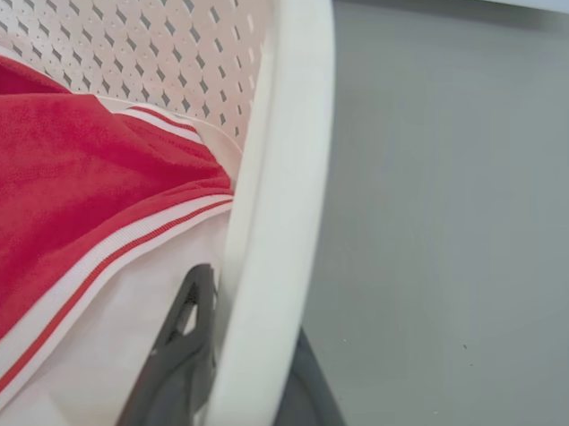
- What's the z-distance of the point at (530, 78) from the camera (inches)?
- 10.7in
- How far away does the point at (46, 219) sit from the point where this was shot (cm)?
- 13.2cm
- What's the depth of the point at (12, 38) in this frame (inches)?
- 7.1in
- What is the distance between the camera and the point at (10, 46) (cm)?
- 18.2cm
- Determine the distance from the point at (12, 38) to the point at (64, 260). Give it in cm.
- 11.8cm
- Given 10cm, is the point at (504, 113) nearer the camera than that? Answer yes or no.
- no
